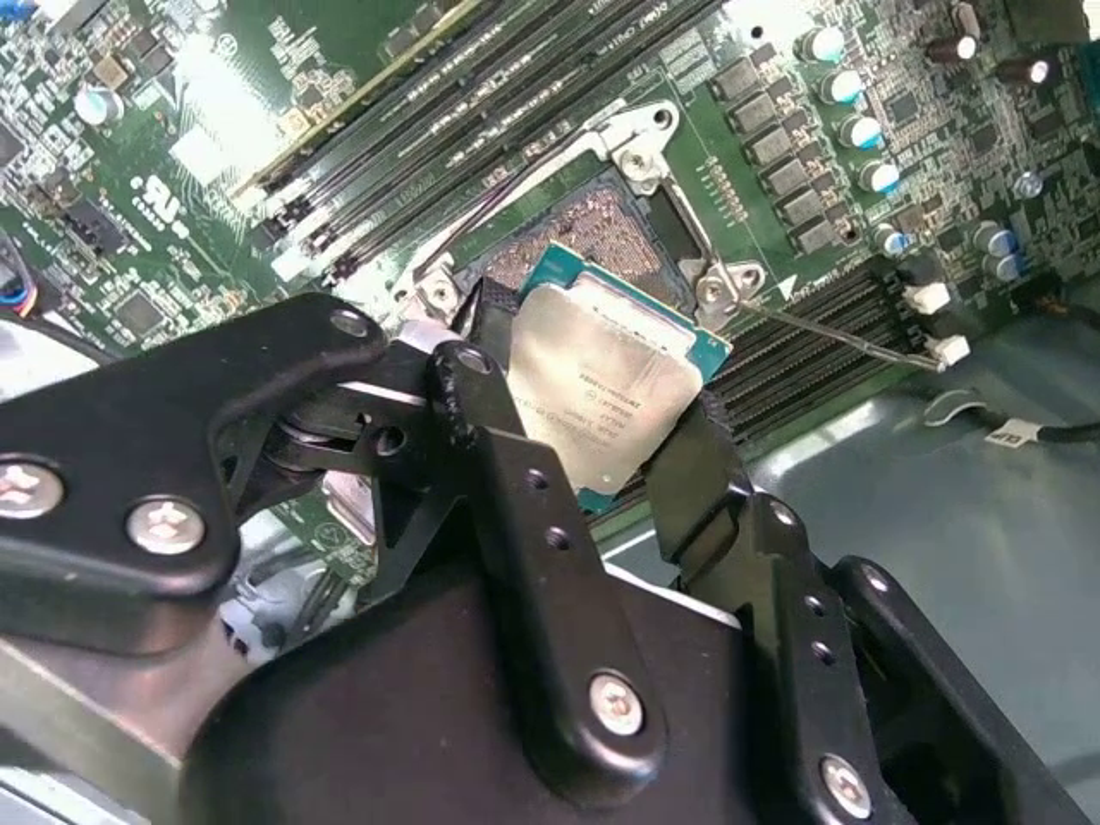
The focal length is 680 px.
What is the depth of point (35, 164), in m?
0.197
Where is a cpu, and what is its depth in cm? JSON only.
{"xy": [616, 360], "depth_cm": 14.4}
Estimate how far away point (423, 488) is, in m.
0.113
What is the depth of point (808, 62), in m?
0.186
